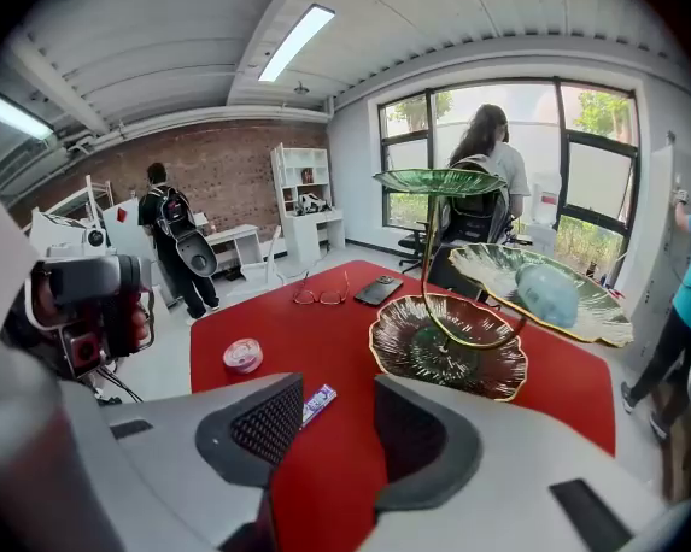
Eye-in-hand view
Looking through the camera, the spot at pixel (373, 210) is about 3.17 m away.
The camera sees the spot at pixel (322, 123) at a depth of 3.15 m.
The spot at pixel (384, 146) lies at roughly 2.82 m from the camera.
